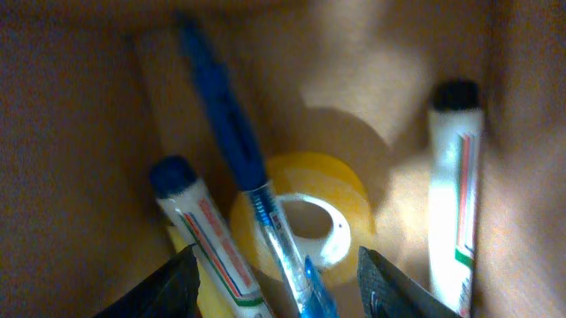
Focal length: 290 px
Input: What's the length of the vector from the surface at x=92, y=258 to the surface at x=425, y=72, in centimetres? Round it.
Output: approx. 13 centimetres
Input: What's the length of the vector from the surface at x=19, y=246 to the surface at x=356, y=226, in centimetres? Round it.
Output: approx. 10 centimetres
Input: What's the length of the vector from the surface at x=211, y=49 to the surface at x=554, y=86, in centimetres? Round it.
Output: approx. 12 centimetres
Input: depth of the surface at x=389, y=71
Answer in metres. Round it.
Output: approx. 0.10 metres
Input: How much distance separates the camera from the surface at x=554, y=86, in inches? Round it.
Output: approx. 4 inches
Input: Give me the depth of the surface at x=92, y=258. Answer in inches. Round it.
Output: approx. 3 inches
